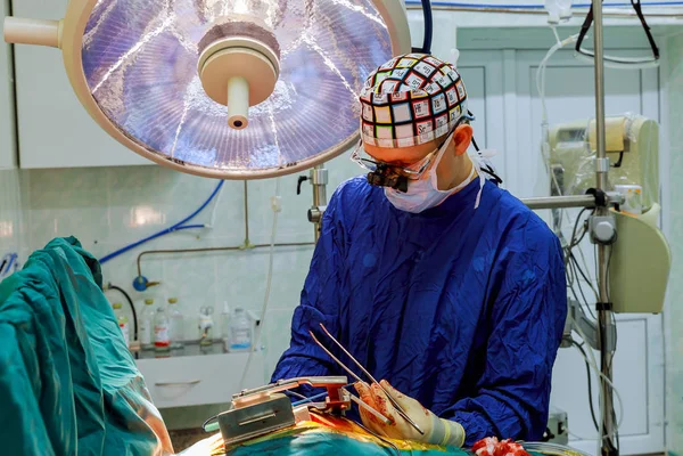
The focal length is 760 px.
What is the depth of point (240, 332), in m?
2.995
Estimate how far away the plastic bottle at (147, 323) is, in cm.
303.5
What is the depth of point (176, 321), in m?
3.152
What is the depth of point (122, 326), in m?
3.036
